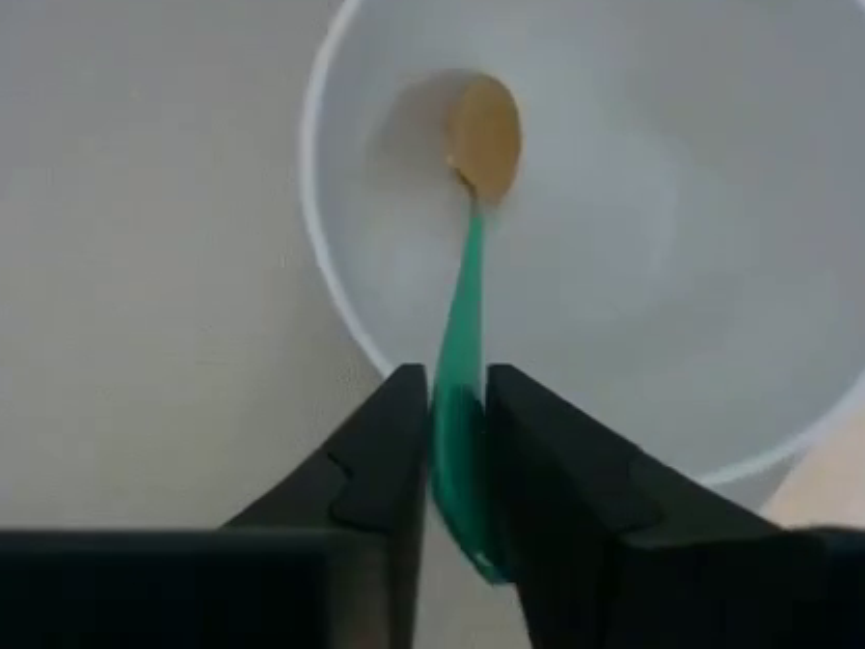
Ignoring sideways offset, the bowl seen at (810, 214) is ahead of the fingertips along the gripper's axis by 3 in.
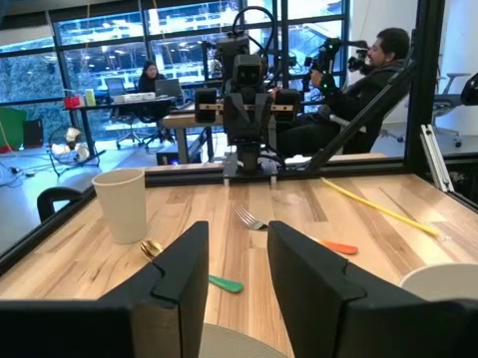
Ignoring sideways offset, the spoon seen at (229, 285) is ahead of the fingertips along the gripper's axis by 9 in.
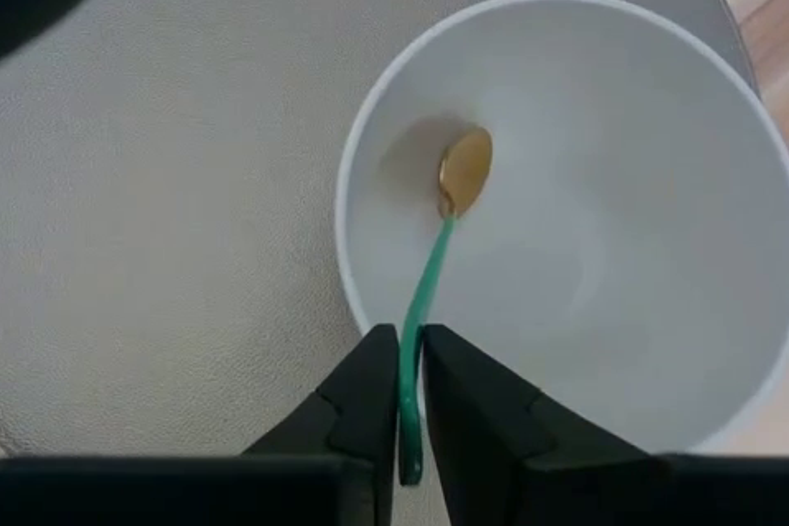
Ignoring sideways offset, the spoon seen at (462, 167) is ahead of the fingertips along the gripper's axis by 5 in.
